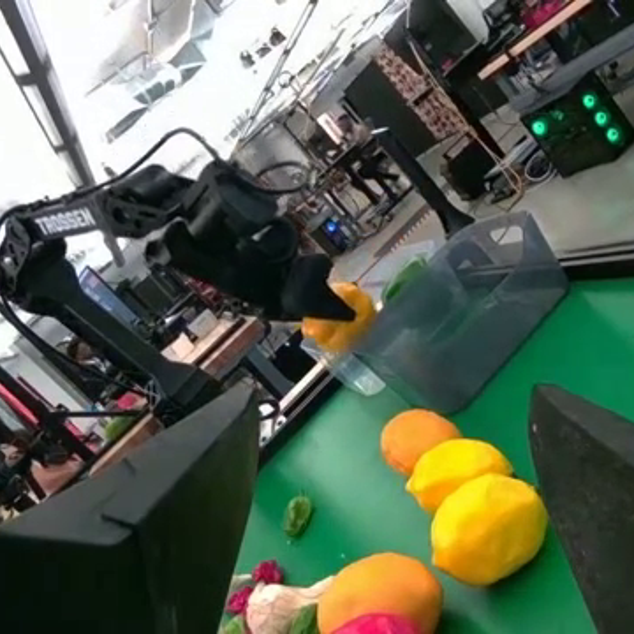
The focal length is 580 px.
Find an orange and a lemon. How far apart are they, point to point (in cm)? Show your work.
Orange: pixel (416, 430), depth ≈ 44.5 cm
Lemon: pixel (490, 520), depth ≈ 31.2 cm
Offset in the image plane ≈ 3.2 cm
Depth offset = 44.5 − 31.2 = 13.3 cm
Distance = √(offset in the image plane² + depth offset²) = √(3.2² + 13.3²) = 13.7 cm
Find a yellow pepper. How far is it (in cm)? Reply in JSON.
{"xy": [333, 335], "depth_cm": 63.8}
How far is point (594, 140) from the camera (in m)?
3.215
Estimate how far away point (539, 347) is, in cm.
50.7
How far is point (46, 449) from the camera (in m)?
1.884
